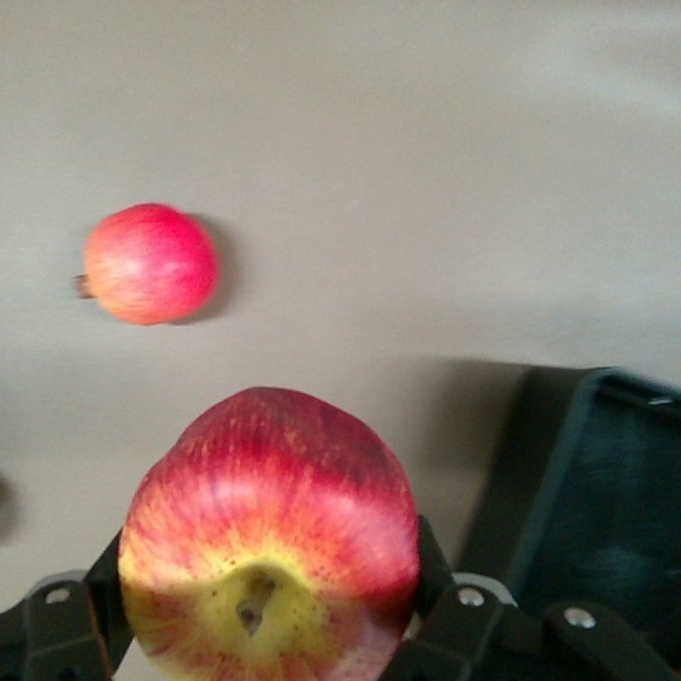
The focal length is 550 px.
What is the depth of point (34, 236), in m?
0.379
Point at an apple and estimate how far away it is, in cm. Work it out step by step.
Position in the image: (268, 546)
Edges: (122, 534), (416, 534)
Span in the image = 416 - 122 = 294 px
Real span ~ 6.2 cm
Depth = focal length * real span / span in the image = 550 * 6.2 / 294 = 11.6 cm
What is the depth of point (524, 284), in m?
0.376
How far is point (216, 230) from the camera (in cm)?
37.6
